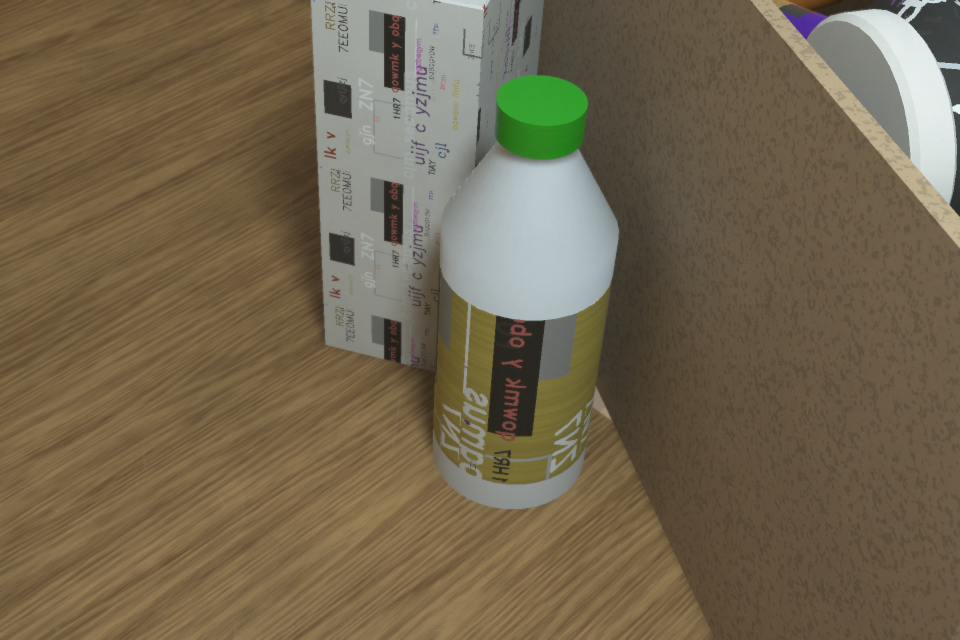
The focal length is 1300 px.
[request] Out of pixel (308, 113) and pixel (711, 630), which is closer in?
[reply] pixel (711, 630)
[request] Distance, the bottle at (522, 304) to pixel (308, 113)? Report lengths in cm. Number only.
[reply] 31.2
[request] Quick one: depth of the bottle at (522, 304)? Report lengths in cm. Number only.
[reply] 44.2
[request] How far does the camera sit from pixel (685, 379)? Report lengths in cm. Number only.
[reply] 46.4
